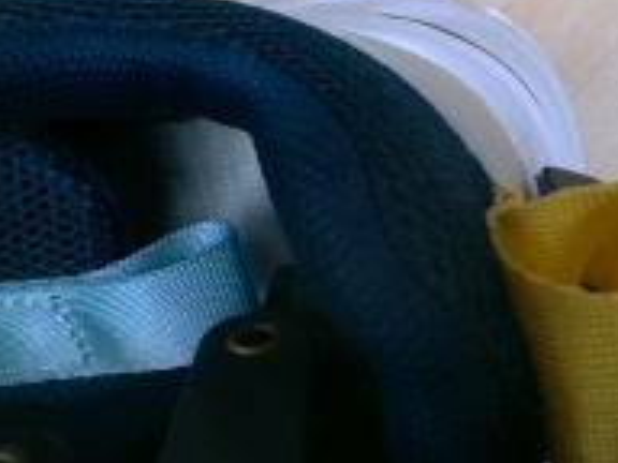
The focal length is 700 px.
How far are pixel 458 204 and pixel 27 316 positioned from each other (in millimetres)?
64

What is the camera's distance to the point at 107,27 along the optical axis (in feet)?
0.285

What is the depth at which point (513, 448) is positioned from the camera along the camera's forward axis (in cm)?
6.9

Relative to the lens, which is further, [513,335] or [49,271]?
[49,271]

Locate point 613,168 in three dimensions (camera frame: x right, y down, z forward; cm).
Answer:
(7.0, -1.4, 15.2)

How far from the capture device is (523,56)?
0.142 metres

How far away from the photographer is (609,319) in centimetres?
6.2

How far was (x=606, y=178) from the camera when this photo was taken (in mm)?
152

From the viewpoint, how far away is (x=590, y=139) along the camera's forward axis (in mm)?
150

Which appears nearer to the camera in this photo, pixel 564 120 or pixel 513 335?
pixel 513 335

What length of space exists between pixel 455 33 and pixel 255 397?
9.2 centimetres

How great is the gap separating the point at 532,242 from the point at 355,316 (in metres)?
0.021

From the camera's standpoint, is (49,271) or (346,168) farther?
(49,271)

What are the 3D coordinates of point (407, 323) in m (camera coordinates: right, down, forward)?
(0.010, 0.009, 0.070)

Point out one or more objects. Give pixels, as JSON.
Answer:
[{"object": "navy padded collar", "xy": [358, 165]}]

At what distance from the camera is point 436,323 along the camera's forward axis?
6.9cm

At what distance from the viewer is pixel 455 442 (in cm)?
6.9
